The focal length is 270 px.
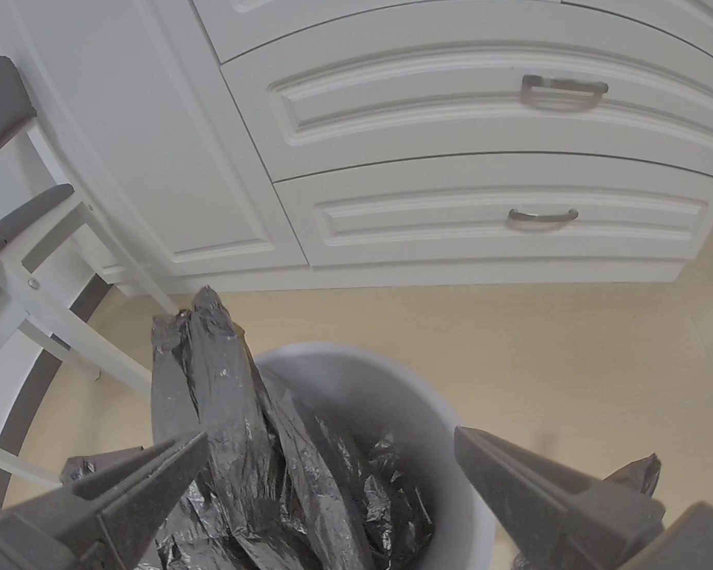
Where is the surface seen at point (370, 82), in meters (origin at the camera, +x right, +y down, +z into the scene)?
(0.021, -0.231, 0.266)

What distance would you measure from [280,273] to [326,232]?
16.7 centimetres

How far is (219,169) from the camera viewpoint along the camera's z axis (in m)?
0.370

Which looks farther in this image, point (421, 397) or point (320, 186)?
point (320, 186)

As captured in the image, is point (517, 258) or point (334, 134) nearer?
point (334, 134)

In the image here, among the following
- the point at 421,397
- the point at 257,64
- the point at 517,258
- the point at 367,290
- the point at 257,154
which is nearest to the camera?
the point at 421,397

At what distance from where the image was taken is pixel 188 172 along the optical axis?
37.5 cm

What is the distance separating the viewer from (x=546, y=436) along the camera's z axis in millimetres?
302

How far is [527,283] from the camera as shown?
0.476 meters

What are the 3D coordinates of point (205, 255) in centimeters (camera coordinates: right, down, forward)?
(-32.9, -6.9, 53.0)

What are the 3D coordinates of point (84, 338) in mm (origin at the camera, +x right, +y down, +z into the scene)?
(-307, 57, 207)

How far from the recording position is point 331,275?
53.7cm

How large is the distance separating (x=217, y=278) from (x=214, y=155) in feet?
1.072

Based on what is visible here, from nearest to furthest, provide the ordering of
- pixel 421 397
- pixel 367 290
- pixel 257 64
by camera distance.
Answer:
1. pixel 421 397
2. pixel 257 64
3. pixel 367 290

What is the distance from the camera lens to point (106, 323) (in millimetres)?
694

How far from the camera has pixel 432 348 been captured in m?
0.437

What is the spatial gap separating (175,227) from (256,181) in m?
0.239

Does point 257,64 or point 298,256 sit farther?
point 298,256

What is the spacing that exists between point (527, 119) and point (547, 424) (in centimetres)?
39.7

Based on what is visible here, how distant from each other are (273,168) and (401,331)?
13.37 inches

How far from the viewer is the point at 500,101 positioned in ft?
0.847

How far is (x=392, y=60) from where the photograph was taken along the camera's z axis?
0.245m

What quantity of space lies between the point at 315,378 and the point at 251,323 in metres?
0.409
